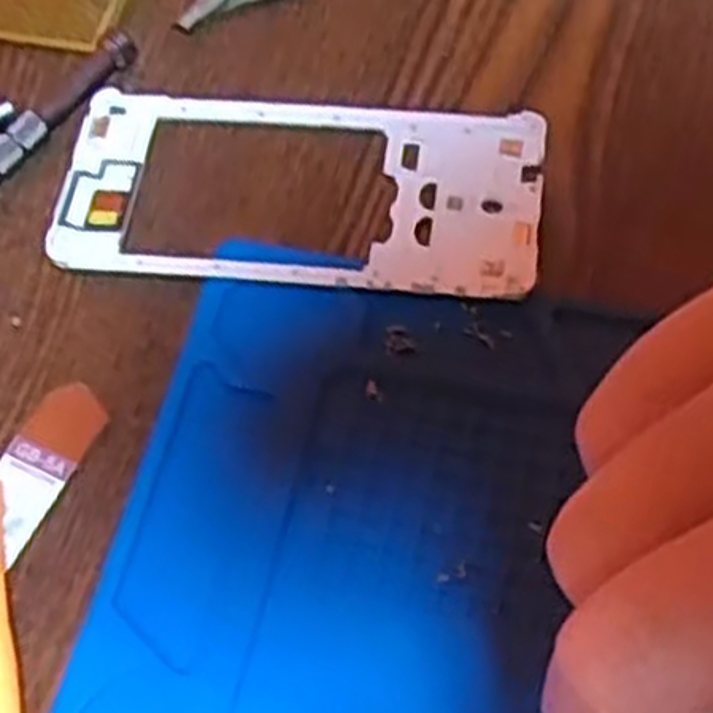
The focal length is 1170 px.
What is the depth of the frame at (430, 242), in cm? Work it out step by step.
Edge pixels: (63, 179), (541, 207)
Actual size ~ 14.4 cm
Size in the image = sqrt((541 - 63)**2 + (207 - 179)**2) = 479 px
Depth = focal length * actual size / size in the image = 1170 * 14.4 / 479 = 35.2 cm
